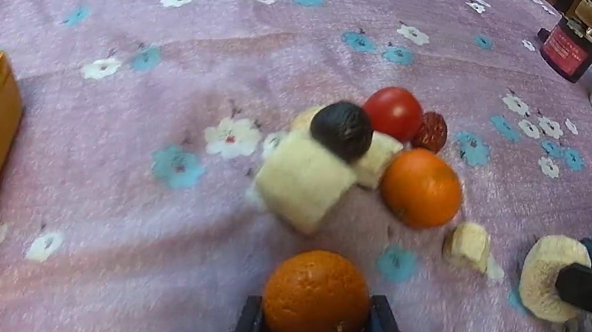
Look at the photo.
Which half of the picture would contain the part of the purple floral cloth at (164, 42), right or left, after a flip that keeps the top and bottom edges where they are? right
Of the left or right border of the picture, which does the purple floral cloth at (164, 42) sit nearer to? left
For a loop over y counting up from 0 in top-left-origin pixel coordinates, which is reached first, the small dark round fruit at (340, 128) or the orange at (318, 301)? the small dark round fruit
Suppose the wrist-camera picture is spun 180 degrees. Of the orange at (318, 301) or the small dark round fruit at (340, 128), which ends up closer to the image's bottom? the small dark round fruit
